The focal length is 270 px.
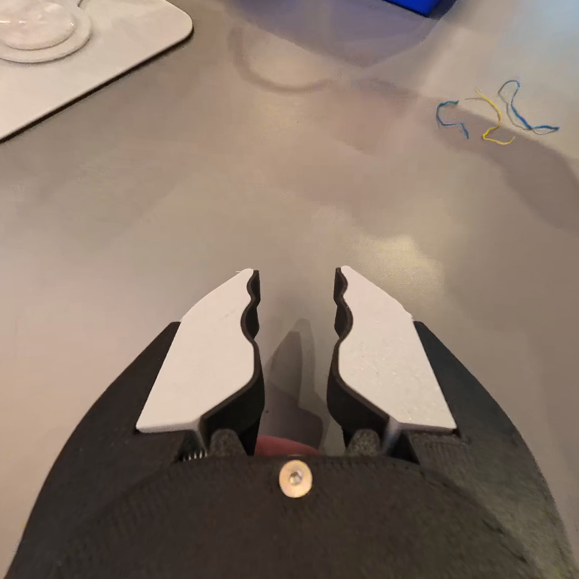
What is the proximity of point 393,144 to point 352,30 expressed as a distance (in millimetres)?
156

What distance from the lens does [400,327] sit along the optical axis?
88 millimetres

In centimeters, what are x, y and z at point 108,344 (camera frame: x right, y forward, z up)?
(-10.2, 15.5, -3.1)

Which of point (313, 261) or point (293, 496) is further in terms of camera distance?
point (313, 261)

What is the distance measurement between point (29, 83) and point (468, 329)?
1.234 ft

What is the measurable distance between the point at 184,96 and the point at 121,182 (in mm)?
98

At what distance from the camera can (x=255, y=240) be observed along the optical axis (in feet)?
0.60

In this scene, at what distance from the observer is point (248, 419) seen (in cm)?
7.4

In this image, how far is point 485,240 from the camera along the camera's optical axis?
19.0 cm

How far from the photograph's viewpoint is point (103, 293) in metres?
0.17

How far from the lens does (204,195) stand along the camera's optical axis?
0.20 metres

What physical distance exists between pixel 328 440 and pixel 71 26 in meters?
0.38

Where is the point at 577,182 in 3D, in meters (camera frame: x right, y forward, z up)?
(0.236, 0.213, 0.088)

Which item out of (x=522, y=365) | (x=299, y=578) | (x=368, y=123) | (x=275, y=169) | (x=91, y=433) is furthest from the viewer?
(x=368, y=123)

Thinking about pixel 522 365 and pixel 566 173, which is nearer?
pixel 522 365

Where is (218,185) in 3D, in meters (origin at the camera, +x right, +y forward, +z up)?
(-0.051, 0.199, 0.076)

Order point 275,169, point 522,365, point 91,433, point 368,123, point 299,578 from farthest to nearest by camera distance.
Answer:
point 368,123, point 275,169, point 522,365, point 91,433, point 299,578

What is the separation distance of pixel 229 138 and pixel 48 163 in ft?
0.42

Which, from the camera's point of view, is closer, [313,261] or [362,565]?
[362,565]

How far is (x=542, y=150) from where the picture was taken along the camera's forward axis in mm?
224

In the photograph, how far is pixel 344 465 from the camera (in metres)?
0.05

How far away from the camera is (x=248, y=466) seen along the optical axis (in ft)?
0.17

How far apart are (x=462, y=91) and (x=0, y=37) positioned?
15.64 inches
